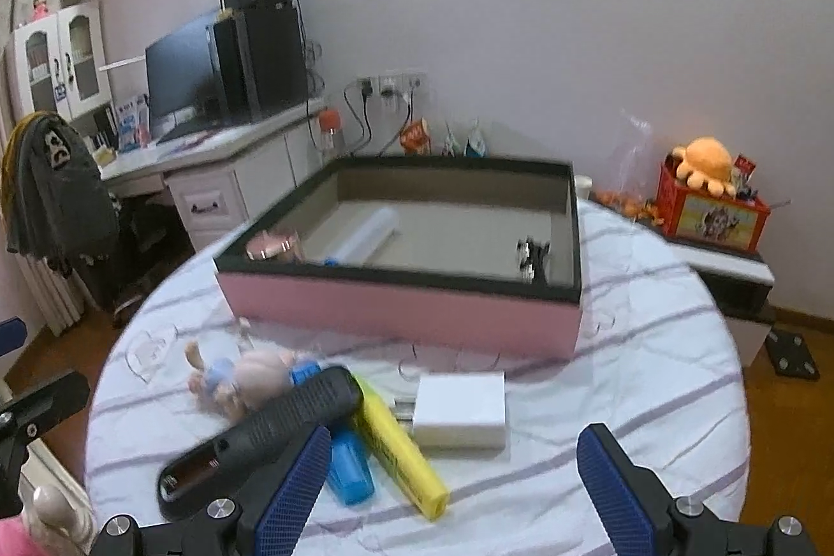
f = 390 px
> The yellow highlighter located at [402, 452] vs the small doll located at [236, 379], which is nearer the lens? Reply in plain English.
The yellow highlighter, it seems.
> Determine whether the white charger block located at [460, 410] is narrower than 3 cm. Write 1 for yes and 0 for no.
0
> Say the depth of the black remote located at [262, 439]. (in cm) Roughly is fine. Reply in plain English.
Roughly 19 cm from the viewpoint.
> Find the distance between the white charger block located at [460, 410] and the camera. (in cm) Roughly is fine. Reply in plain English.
Roughly 21 cm.
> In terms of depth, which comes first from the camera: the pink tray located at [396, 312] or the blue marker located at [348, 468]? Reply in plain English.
It's the blue marker.
